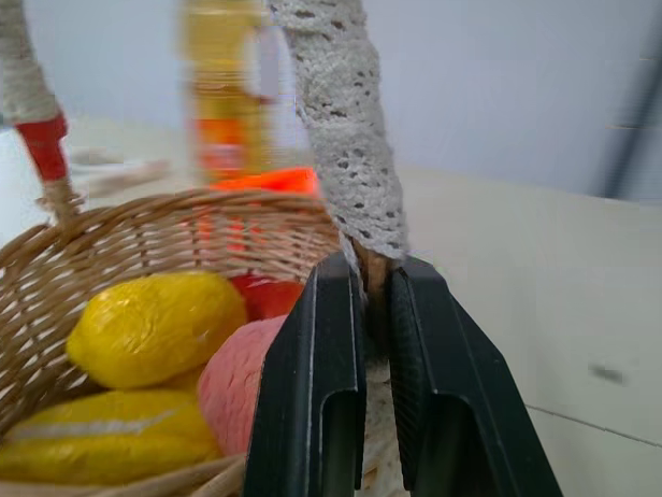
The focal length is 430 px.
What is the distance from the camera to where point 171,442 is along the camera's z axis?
0.550ft

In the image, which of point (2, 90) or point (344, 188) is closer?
point (344, 188)

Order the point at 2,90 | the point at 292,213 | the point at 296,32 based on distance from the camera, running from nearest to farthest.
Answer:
the point at 296,32 < the point at 2,90 < the point at 292,213

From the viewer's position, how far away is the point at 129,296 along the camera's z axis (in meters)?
0.194

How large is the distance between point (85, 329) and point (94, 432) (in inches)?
1.76

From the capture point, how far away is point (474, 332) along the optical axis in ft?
0.218

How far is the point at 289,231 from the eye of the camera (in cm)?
26.4

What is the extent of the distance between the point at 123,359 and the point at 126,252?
0.080 metres

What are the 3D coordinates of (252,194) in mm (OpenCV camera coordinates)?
(-47, -32, 250)

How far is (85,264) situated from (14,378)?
64 millimetres

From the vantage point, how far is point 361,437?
0.064 metres

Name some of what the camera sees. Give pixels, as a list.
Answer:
- reddish fruit (267, 295)

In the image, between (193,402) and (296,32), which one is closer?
(296,32)

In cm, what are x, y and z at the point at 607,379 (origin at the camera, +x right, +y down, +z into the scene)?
(18.2, 8.6, 27.9)

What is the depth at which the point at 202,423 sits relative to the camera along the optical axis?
0.176 m

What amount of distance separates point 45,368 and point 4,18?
0.537 feet

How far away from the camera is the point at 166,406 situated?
0.574 feet

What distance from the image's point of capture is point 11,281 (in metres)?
0.197
